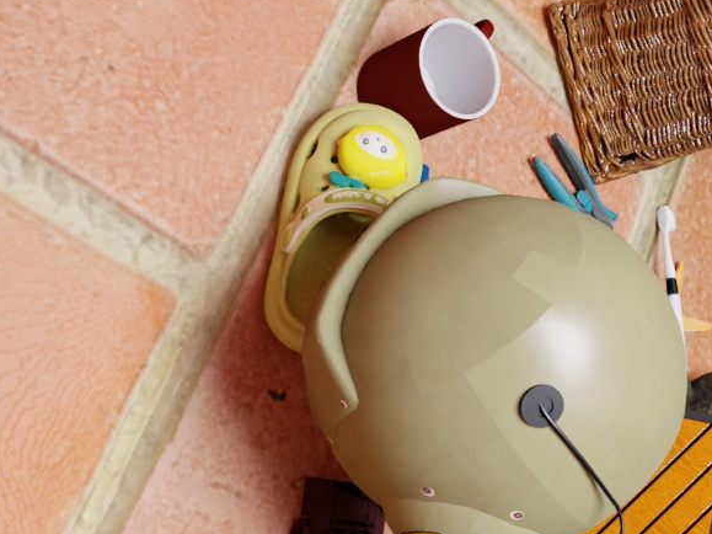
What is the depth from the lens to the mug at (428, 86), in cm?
84.5
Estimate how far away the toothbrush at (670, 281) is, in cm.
101.2
